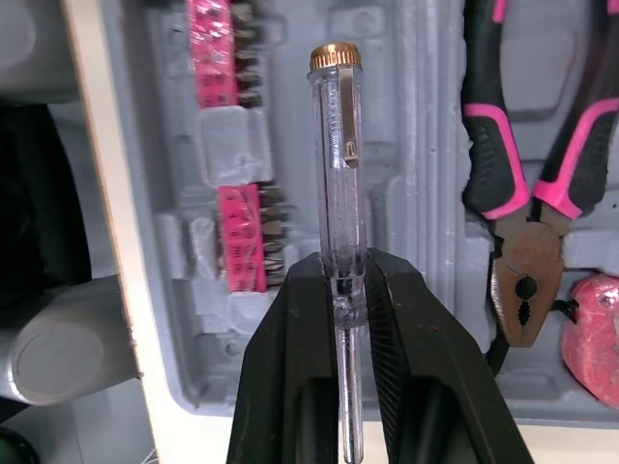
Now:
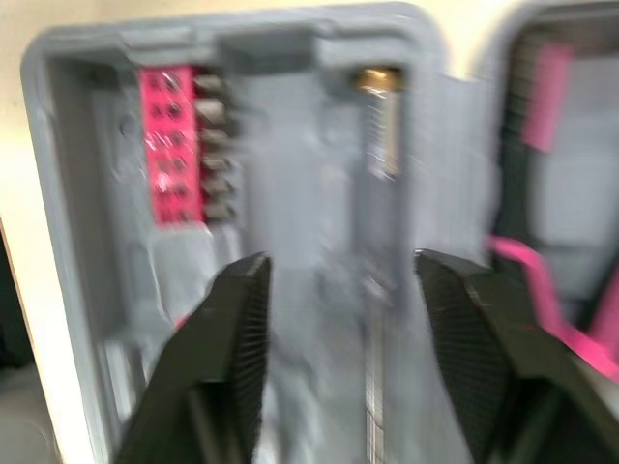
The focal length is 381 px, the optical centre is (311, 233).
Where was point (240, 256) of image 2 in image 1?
[268, 135]
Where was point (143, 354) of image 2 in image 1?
[192, 223]
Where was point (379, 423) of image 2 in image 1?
hidden
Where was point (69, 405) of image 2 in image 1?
[128, 282]
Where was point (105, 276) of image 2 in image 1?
[160, 160]
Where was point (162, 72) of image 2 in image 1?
out of view
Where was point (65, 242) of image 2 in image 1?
[129, 127]
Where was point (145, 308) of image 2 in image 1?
[192, 184]
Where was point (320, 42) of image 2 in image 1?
out of view
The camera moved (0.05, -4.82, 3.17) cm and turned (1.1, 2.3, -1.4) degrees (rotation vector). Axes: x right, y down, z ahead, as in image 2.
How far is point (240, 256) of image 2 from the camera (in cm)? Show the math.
Same point in image 1: (268, 135)
Lens distortion: small
Corrected for the turn = (268, 135) rotated by (-1.1, -2.3, 1.4) degrees = (255, 141)
Parallax in y = 141 - 256 = -115 px
Pixels from centre = 141 - 233 = -92 px
Depth = (focal length * move down - pixels from centre * move ahead) / parallax = (381 * (-4.82) - (-92) * 3.17) / (-115) = (-1836.42 - (-291.64)) / (-115) = -1544.78 / (-115) = 13.4 cm
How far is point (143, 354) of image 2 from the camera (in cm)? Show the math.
Same point in image 1: (192, 223)
Lens distortion: small
Corrected for the turn = (192, 223) rotated by (-1.1, -2.3, 1.4) degrees = (175, 227)
Parallax in y = 227 - 354 = -127 px
Pixels from centre = 227 - 233 = -6 px
Depth = (focal length * move down - pixels from centre * move ahead) / parallax = (381 * (-4.82) - (-6) * 3.17) / (-127) = (-1836.42 - (-19.02)) / (-127) = -1817.4 / (-127) = 14.3 cm
